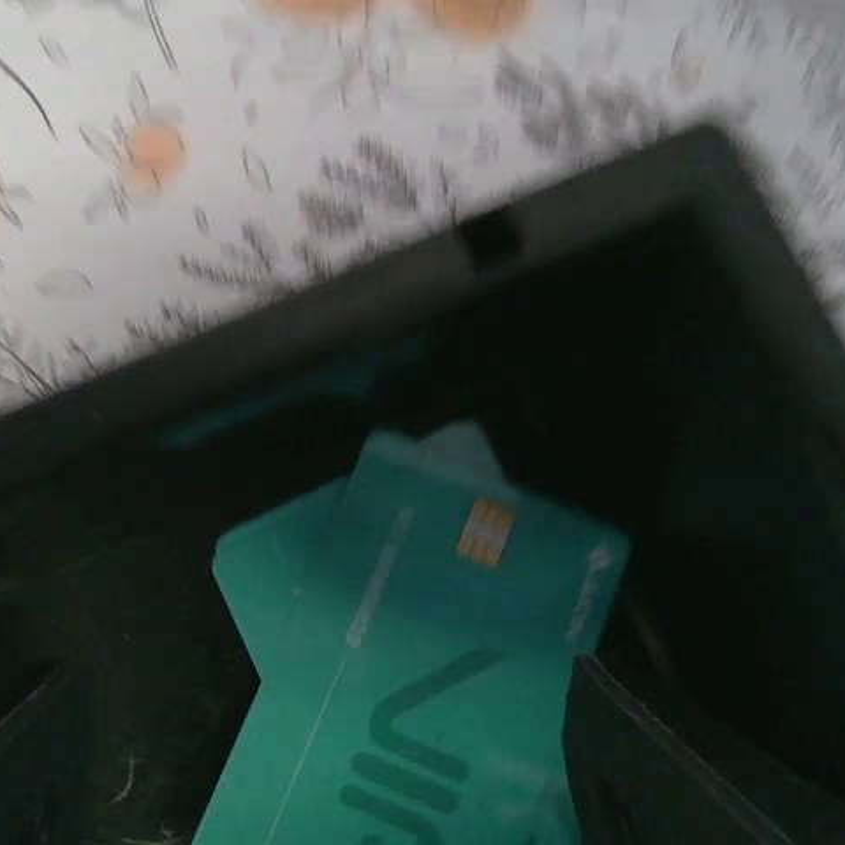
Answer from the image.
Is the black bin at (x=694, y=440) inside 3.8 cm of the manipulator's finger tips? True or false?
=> False.
